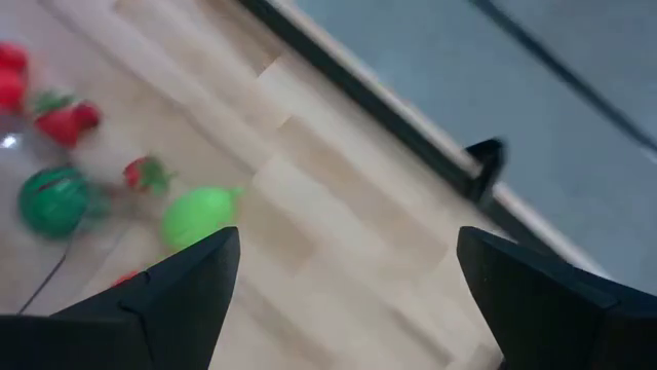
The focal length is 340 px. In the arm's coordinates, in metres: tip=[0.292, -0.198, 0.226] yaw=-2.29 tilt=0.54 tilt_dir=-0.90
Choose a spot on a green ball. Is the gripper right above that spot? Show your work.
Green ball: pixel (199, 214)
Spot straight below the gripper: (313, 241)
Error right in the picture ≈ -0.102 m
Error up in the picture ≈ 0.022 m
Picture right, in the arm's axes = (cos(yaw), sin(yaw)) = (cos(-2.29), sin(-2.29)) = (-0.659, -0.752)
Picture up, in the arm's axes = (-sin(yaw), cos(yaw)) = (0.752, -0.659)
Move = error right * picture right + error up * picture up = -0.102 * (-0.659, -0.752) + 0.022 * (0.752, -0.659) = (0.084, 0.062) m
New position = tip + move = (0.292, -0.198) + (0.084, 0.062) = (0.376, -0.136) m
Length of the move = sqrt(0.084^2 + 0.062^2) = 0.104 m
Lined up (within 0.02 m)? 0.104 >= 0.02, so no
